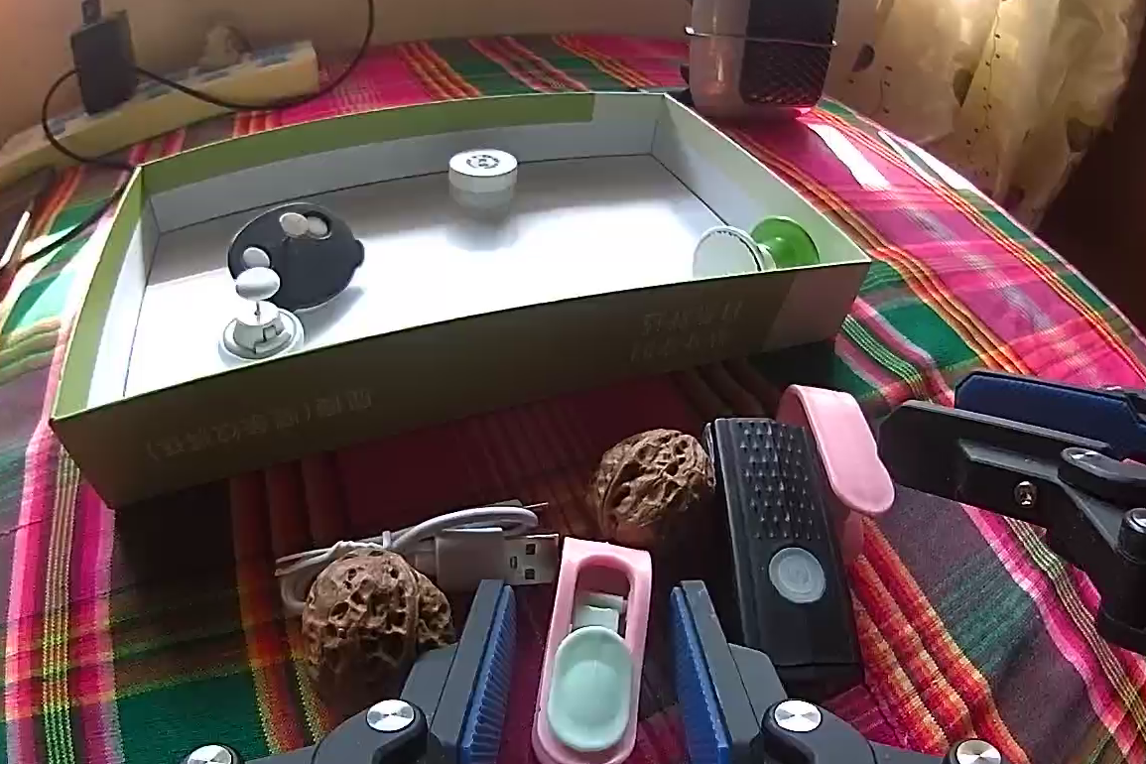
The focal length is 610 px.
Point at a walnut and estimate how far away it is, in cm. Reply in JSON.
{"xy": [652, 483], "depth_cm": 12.6}
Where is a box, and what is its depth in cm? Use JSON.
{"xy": [565, 251], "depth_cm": 21.7}
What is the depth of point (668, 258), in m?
0.223
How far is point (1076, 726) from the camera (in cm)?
11.6
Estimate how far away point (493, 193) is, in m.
0.219
